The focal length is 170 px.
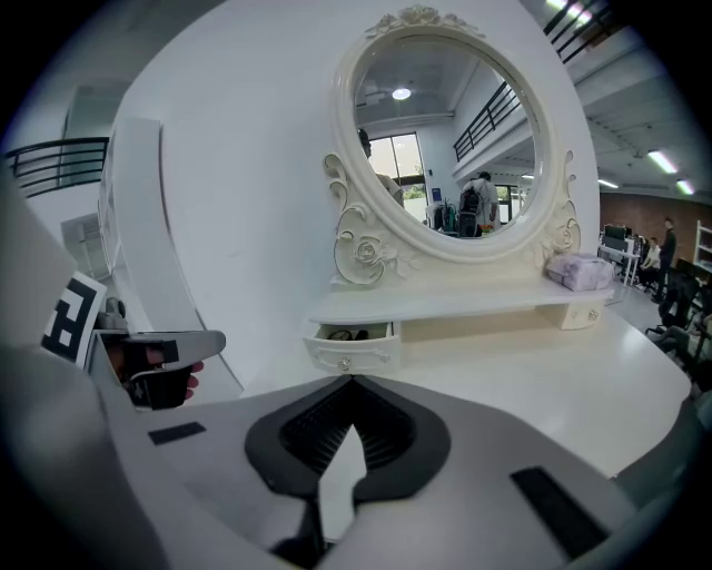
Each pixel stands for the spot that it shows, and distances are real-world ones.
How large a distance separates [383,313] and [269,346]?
554mm

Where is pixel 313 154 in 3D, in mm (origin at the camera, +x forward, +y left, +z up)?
(338, 105, 339)

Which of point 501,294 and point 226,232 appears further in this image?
point 226,232

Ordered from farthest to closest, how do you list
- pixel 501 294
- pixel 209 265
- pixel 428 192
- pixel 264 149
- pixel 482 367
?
pixel 428 192 → pixel 209 265 → pixel 264 149 → pixel 501 294 → pixel 482 367

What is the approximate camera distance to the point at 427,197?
442.3 centimetres

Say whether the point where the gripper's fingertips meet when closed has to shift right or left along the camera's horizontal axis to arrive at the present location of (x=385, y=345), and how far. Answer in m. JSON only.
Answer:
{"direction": "right", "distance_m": 0.052}

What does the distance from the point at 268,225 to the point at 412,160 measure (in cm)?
550.3

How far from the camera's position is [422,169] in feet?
13.52

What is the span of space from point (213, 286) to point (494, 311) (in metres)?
0.91

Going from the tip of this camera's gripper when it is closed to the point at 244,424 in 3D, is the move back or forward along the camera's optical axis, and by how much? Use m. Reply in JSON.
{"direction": "back", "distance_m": 0.058}

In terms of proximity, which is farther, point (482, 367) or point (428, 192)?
point (428, 192)

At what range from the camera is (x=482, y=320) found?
0.35 meters

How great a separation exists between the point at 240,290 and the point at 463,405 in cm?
68.0

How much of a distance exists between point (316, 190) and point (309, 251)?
157 mm

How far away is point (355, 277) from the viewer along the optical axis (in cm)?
40.4

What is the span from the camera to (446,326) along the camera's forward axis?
358 mm

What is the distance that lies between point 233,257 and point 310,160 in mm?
407

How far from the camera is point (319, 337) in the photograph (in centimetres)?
31.9

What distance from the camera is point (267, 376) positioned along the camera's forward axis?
1.005 feet

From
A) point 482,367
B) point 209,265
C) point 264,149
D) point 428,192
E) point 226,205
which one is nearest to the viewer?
point 482,367

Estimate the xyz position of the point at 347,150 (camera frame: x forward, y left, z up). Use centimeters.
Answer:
(28.5, 1.7, 29.0)

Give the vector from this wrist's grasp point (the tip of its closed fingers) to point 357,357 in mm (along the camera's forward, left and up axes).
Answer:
(154, -10, -53)

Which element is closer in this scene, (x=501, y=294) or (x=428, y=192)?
(x=501, y=294)

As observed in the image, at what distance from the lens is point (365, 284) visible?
1.313 feet

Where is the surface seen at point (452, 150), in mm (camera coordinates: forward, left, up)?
(3682, -2829, 4157)

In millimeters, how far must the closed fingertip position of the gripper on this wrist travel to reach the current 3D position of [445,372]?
228

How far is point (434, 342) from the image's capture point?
32.3 cm
